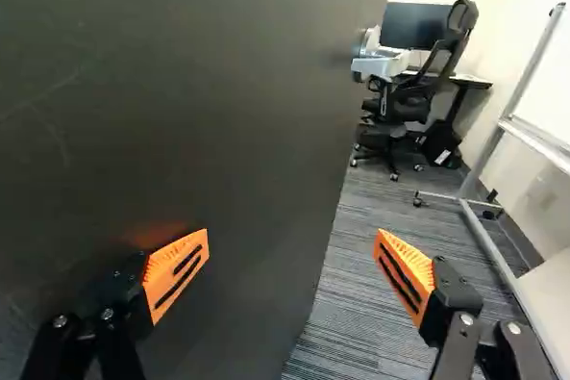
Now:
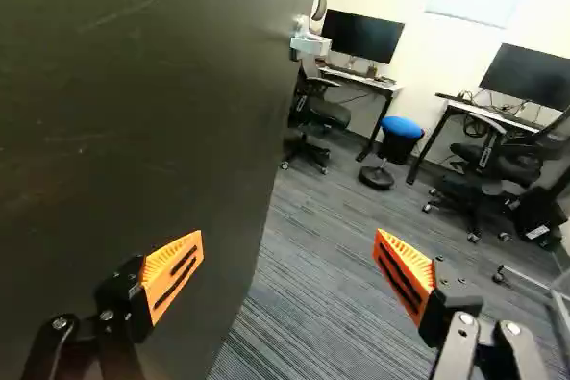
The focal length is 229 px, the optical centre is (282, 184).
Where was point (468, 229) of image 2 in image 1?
[389, 171]
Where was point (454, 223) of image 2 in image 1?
[377, 169]
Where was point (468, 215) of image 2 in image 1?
[386, 158]
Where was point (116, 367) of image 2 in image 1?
on the gripper
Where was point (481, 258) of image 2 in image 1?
[401, 191]
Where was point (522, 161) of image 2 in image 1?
[412, 101]
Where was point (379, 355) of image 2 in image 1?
[332, 297]
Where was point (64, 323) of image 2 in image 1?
on the gripper
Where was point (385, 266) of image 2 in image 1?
on the gripper
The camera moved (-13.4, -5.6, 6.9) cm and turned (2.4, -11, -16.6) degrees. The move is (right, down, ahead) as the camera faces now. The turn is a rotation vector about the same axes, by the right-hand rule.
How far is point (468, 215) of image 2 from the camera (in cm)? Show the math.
In image 1: (386, 158)
Lens distortion: small
Without the rotation = (386, 158) rotated by (-2.4, 11, 16.6) degrees = (446, 206)
Parallax in x = 446 - 468 = -22 px
Pixels from centre = 446 - 282 = 164 px
Depth = (focal length * move right - pixels from centre * move ahead) / parallax = (229 * (-13.4) - 164 * 6.9) / (-22) = (-3068.6 - 1131.6) / (-22) = -4200.2 / (-22) = 190.9 cm
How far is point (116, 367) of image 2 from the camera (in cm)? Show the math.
In image 1: it moves with the camera, so can't triangulate
Depth by eye ≈ 8.3 cm
